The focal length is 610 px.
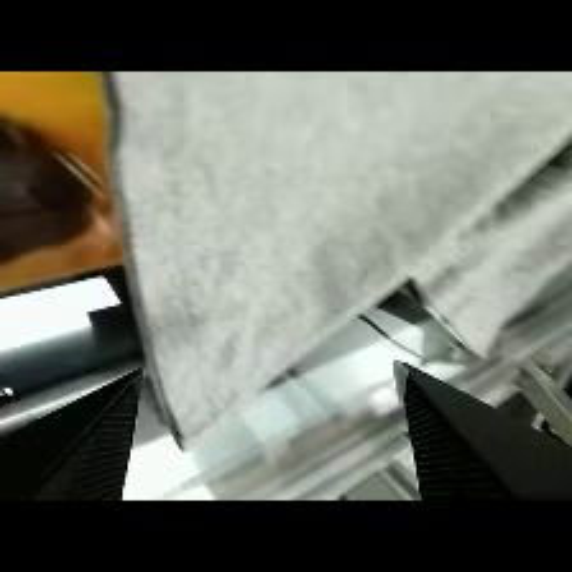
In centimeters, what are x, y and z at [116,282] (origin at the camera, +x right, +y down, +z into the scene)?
(-5.5, -0.5, 22.3)

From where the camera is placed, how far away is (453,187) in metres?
0.335

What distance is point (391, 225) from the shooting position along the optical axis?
0.316 m

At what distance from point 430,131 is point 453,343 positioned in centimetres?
18.1

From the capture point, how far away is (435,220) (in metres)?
0.341

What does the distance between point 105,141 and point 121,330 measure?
79 millimetres

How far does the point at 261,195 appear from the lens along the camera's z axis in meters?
0.243

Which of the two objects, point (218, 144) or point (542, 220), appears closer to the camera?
point (218, 144)

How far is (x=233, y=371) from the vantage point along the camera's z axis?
29.1cm

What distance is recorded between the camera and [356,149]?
265 mm

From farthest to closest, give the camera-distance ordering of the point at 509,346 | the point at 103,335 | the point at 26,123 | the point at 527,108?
the point at 509,346 > the point at 527,108 > the point at 103,335 > the point at 26,123

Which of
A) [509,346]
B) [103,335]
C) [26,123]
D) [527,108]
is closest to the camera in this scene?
[26,123]

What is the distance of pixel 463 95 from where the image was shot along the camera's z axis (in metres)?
0.295

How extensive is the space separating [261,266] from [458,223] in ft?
0.481

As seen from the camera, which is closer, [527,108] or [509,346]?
[527,108]

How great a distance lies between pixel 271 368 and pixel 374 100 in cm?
13.7

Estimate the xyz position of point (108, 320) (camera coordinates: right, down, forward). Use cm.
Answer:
(-5.9, 0.9, 23.0)

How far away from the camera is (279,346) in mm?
305

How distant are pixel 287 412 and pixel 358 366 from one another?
53 mm

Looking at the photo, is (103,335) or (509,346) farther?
(509,346)

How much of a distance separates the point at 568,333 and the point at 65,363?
1.525 ft

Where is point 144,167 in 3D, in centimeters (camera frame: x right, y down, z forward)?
(-4.0, -4.2, 20.0)

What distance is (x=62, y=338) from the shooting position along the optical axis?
0.729 feet
